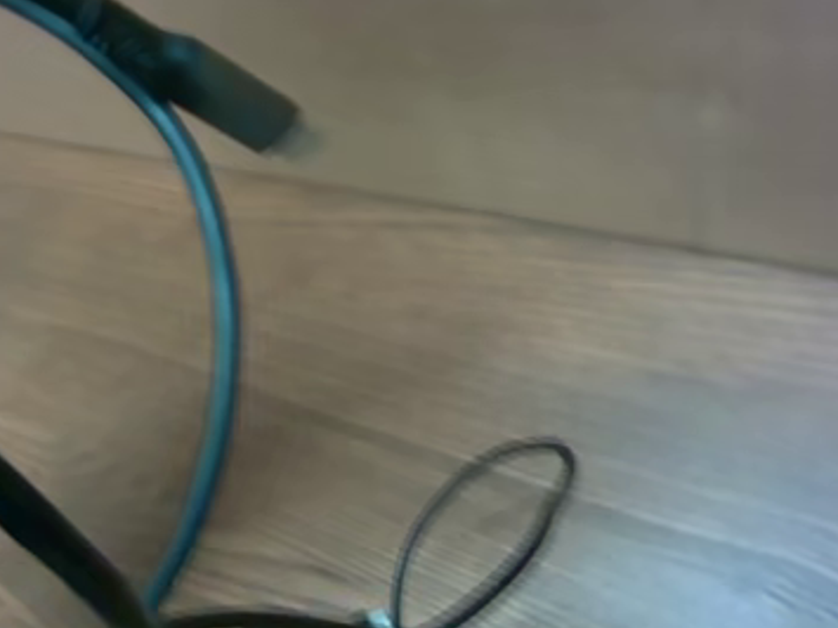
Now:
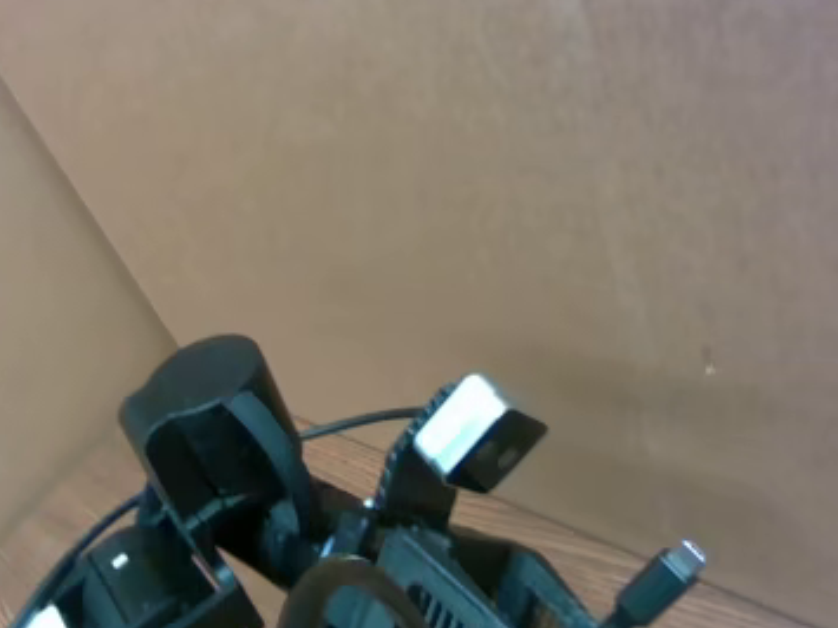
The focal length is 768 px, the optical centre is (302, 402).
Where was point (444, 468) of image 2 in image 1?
moved
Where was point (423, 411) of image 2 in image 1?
moved
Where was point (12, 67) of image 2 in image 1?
out of view
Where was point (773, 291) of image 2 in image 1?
out of view
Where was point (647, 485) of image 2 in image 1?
[425, 110]
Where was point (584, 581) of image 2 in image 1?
[385, 247]
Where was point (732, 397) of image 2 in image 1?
out of view
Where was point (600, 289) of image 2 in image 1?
out of view
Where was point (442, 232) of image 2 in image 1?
out of view
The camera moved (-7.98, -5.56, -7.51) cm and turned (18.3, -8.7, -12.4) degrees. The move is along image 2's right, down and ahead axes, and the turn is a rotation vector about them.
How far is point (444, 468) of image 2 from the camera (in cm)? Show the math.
Same point in image 1: it moved, so can't triangulate
Depth by eye ≈ 31.0 cm
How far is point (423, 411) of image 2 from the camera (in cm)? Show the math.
Same point in image 1: it moved, so can't triangulate
Depth by eye ≈ 32.3 cm
